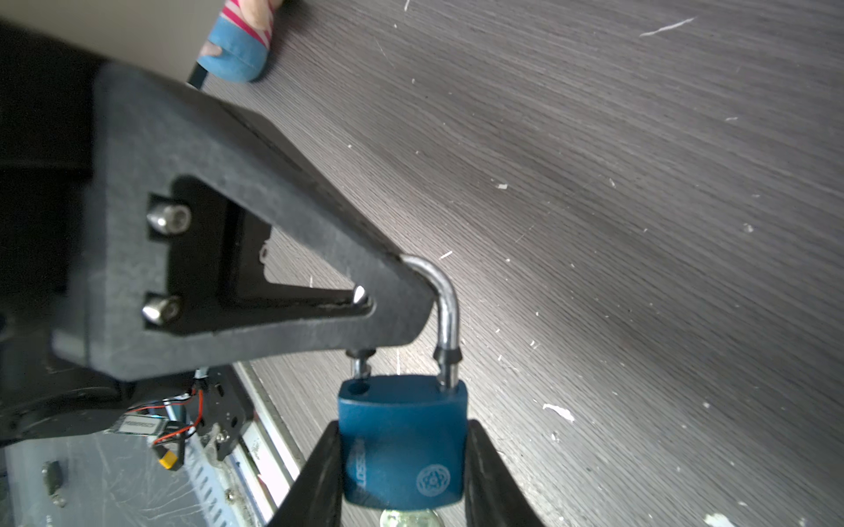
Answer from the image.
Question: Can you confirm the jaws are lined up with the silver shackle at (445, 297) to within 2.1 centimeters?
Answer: No.

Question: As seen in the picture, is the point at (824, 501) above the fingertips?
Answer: No.

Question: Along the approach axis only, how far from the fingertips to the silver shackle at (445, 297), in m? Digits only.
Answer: 0.008

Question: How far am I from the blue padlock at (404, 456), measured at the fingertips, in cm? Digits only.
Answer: 1.3

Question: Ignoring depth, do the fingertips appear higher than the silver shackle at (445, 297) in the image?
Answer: No.

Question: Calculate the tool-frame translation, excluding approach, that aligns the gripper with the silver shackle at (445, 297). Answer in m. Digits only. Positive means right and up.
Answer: [0.013, 0.044]

